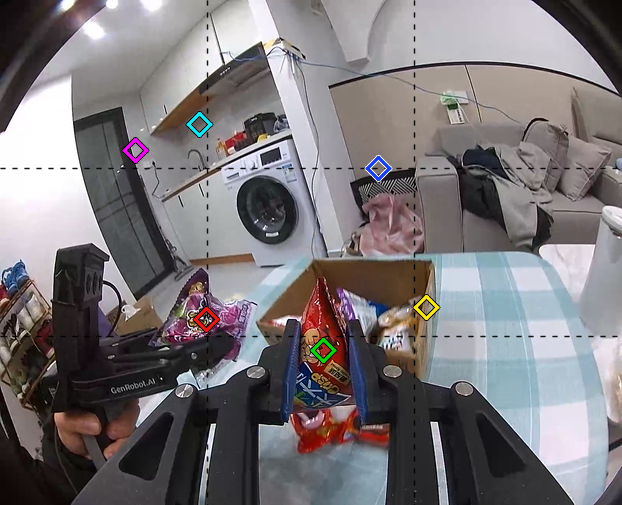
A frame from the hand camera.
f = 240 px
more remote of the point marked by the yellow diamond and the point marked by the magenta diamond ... point marked by the magenta diamond
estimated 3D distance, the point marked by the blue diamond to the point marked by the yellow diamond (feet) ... 6.4
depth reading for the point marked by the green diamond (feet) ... 0.3
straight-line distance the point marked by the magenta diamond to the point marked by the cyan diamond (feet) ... 2.9
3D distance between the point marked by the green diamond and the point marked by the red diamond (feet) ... 0.6
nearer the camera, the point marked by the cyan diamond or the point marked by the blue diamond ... point marked by the blue diamond
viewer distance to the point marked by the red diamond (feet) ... 0.7
